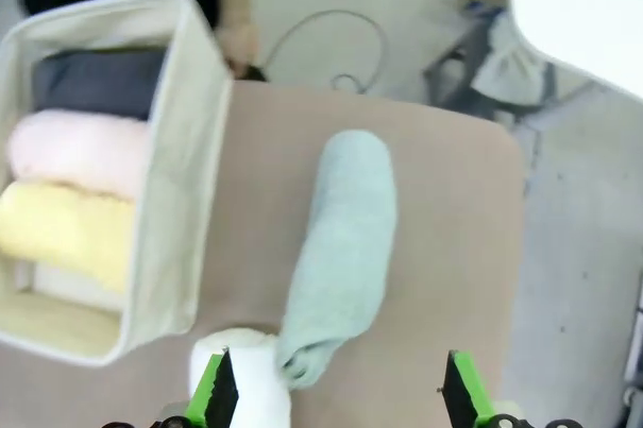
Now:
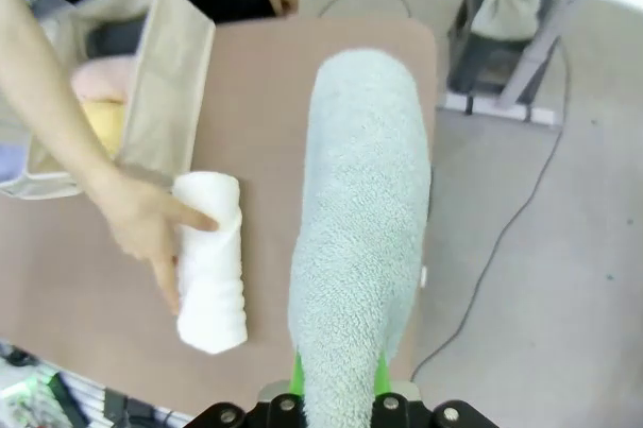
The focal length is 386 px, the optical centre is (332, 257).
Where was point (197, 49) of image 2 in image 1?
[210, 121]
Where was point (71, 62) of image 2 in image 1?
[9, 110]
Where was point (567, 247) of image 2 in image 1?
[525, 304]
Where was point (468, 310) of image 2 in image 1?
hidden
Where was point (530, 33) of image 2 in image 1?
[534, 99]
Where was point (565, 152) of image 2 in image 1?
[531, 208]
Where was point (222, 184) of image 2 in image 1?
[271, 358]
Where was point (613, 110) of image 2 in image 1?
[580, 167]
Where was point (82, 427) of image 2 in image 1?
out of view
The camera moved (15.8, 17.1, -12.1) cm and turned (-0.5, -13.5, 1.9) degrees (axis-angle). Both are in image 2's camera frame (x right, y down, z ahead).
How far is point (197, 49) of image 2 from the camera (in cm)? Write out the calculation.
Match in image 1: (210, 121)
Lens distortion: too large to triangulate
Depth ≈ 47.9 cm
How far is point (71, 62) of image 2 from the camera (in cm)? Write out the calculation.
Match in image 1: (9, 110)
Lens distortion: too large to triangulate
Depth ≈ 45.9 cm
